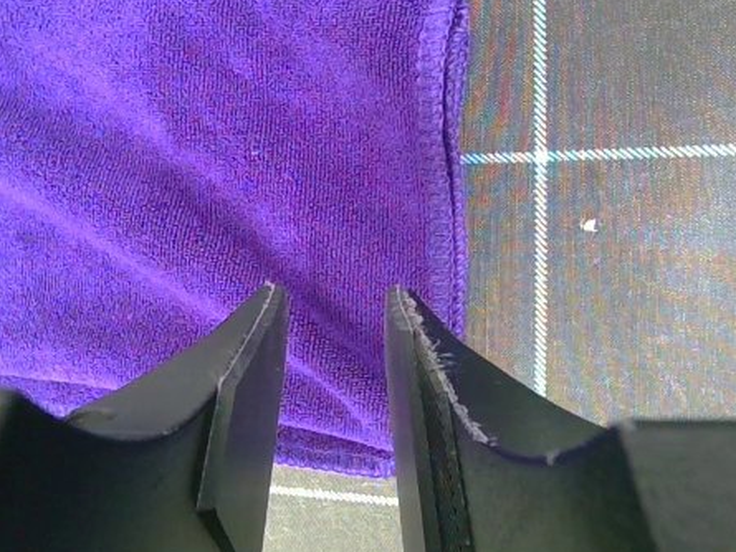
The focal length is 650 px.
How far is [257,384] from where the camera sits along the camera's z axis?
104mm

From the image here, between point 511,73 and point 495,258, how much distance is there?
52mm

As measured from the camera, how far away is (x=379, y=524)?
21.6 centimetres

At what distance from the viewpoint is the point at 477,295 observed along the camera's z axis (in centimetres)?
19.1

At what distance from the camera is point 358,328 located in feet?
0.608

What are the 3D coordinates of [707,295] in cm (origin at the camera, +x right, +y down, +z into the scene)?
(9.1, 0.5, 17.8)

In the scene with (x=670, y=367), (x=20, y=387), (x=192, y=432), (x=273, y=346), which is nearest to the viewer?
(x=192, y=432)

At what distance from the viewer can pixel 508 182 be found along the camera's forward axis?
0.182 metres

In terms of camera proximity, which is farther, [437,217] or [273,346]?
[437,217]

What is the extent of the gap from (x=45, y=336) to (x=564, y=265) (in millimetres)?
162

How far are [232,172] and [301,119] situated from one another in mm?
25

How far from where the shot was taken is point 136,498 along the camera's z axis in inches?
2.05

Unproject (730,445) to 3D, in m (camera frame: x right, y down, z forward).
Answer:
(0.019, 0.009, 0.035)

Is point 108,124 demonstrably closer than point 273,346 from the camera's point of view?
No

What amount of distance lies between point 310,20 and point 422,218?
61 mm

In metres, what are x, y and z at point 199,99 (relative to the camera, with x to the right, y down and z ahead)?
(-0.048, -0.050, 0.180)

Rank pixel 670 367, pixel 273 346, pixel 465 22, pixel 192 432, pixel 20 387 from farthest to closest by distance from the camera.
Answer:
pixel 20 387 > pixel 670 367 > pixel 465 22 > pixel 273 346 > pixel 192 432

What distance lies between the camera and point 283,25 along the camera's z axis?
0.168 meters

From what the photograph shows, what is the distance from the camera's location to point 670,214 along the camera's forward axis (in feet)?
0.574

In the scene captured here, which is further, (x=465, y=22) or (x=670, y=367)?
(x=670, y=367)

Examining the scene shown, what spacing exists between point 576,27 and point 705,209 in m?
0.059

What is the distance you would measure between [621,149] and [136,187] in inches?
5.41

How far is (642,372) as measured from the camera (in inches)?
7.35
